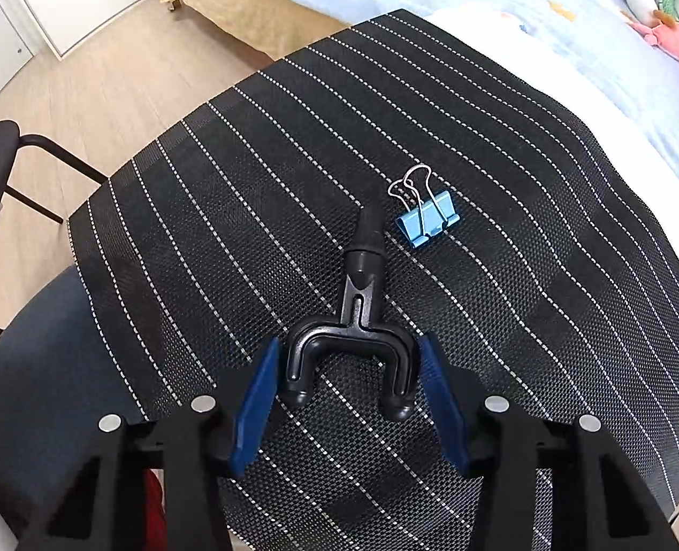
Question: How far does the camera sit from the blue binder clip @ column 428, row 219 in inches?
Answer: It's roughly 5.3 inches from the lens.

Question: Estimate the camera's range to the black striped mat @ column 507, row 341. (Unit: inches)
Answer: Maybe 5.1 inches.

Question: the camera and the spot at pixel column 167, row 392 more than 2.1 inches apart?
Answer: yes

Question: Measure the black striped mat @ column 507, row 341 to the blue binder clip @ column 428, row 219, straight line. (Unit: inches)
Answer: Straight line: 2.5 inches.

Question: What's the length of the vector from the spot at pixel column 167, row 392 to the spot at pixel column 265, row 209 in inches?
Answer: Looks like 3.8 inches.

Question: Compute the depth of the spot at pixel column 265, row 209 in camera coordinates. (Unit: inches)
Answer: Around 5.9 inches.

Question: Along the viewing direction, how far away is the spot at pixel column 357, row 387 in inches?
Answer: Approximately 4.9 inches.

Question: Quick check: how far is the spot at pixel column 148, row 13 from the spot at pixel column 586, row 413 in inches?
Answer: The distance is about 77.0 inches.

